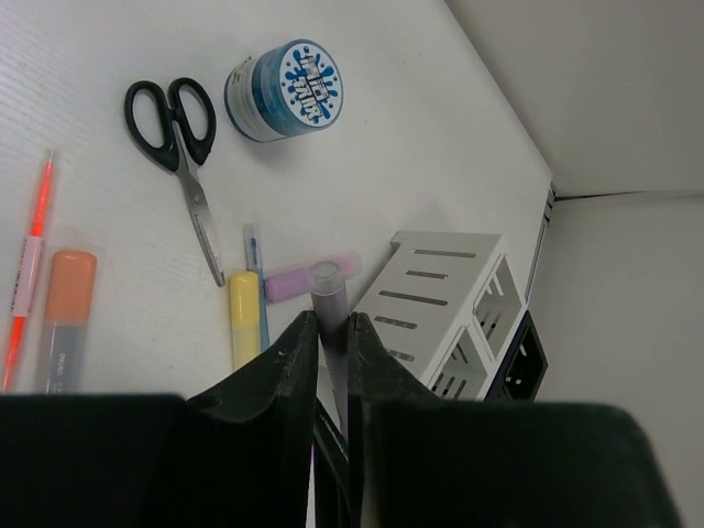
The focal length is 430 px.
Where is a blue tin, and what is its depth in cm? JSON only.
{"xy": [282, 94], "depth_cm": 29.5}
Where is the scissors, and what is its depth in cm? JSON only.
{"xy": [169, 154], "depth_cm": 30.5}
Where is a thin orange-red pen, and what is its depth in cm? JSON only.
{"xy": [25, 281], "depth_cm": 25.5}
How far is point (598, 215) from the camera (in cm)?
84.4
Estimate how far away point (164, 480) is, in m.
0.034
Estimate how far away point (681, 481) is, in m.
0.636
